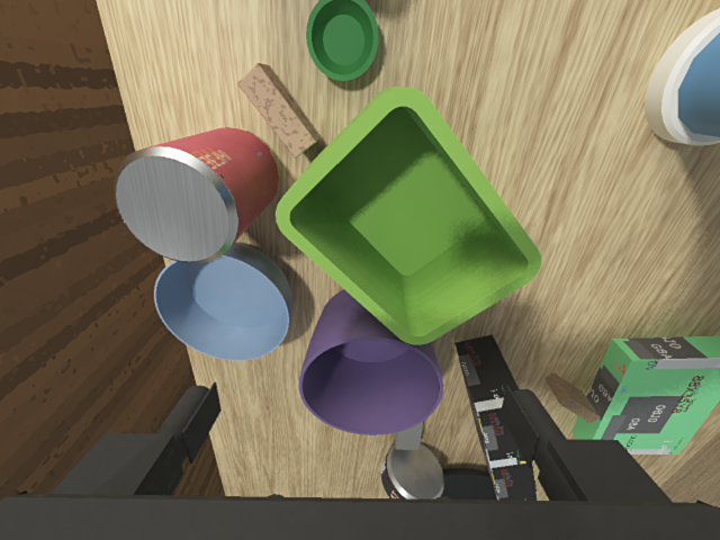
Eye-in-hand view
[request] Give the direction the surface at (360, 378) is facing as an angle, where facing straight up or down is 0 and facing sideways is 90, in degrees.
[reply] 84 degrees.
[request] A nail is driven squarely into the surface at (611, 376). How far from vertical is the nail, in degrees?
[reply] 90 degrees.
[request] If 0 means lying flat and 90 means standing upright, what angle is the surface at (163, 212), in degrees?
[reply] 0 degrees.
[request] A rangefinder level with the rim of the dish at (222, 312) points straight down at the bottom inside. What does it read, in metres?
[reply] 0.04 metres.
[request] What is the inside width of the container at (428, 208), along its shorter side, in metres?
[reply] 0.10 metres.
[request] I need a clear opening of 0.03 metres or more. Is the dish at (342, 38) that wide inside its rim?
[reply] Yes.
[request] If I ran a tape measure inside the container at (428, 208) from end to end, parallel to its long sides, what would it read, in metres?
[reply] 0.14 metres.
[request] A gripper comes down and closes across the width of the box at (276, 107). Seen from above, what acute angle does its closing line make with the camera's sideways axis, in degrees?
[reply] 39 degrees.
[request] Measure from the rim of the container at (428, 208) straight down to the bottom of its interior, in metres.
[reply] 0.09 metres.
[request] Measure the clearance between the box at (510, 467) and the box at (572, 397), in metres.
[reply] 0.05 metres.
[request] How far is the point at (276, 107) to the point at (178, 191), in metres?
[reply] 0.10 metres.
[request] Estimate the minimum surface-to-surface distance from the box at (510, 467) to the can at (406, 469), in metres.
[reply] 0.06 metres.
